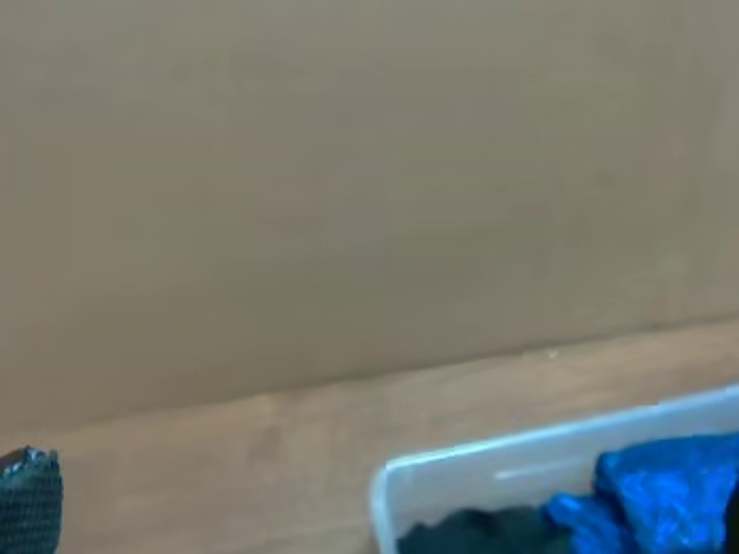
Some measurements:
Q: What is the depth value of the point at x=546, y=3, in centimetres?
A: about 50.7 centimetres
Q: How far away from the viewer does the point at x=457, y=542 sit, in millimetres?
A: about 474 millimetres
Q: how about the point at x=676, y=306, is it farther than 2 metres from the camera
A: no
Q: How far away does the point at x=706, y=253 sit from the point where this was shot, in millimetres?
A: about 717 millimetres
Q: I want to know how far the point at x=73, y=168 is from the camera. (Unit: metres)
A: about 0.544 metres
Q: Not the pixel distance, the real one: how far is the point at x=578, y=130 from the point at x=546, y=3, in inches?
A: about 4.9 inches
